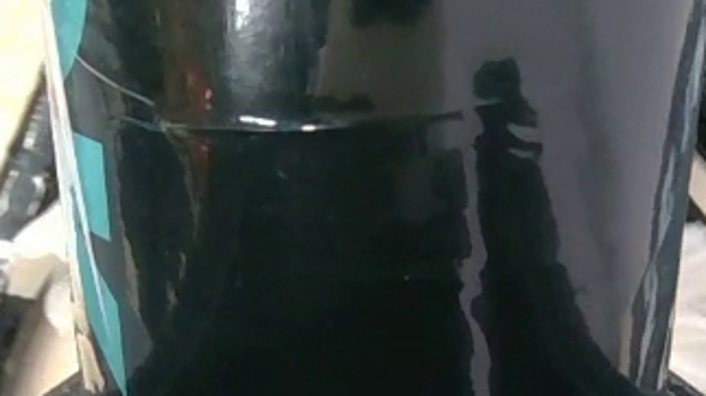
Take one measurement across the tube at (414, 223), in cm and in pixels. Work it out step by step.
Real size ~ 5.2 cm
Edges: (84, 223), (680, 223)
Apparent size = 680 - 84 = 596 px
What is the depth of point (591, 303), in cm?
7.8
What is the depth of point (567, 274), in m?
0.08
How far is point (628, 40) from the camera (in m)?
0.07
